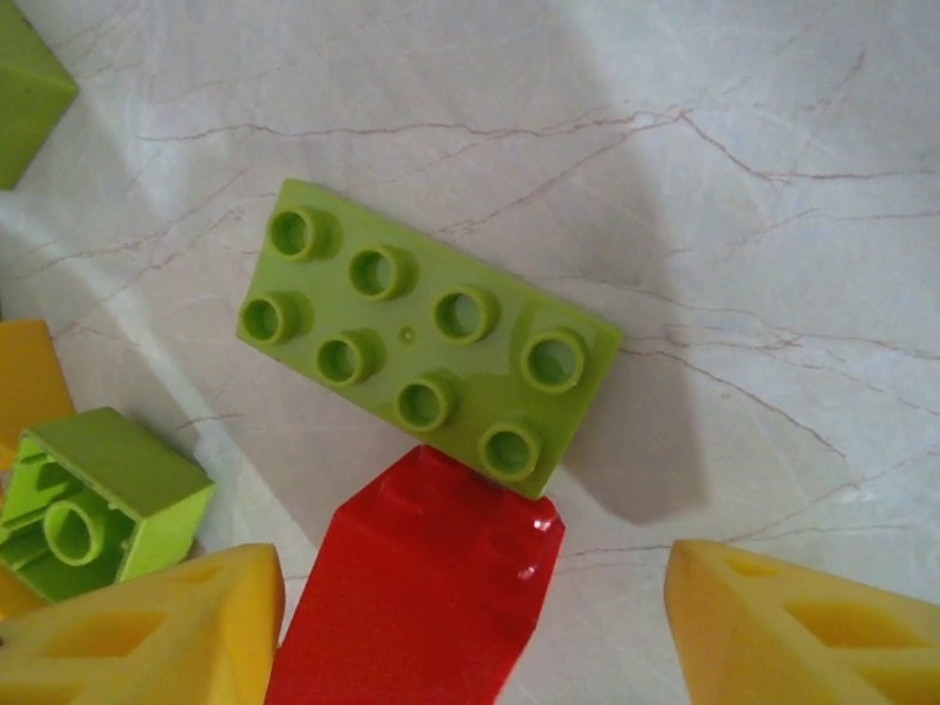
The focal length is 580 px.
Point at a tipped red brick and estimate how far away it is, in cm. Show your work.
Pixel: (419, 588)
Edge pixels: (316, 564), (524, 647)
Apparent size = sqrt((524 - 316)^2 + (647 - 564)^2) = 224 px
Real size: about 3.2 cm
Distance = focal length * real size / apparent size = 580 * 3.2 / 224 = 8.3 cm
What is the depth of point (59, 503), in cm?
11.0
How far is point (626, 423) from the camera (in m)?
0.098
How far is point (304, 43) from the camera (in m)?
0.105
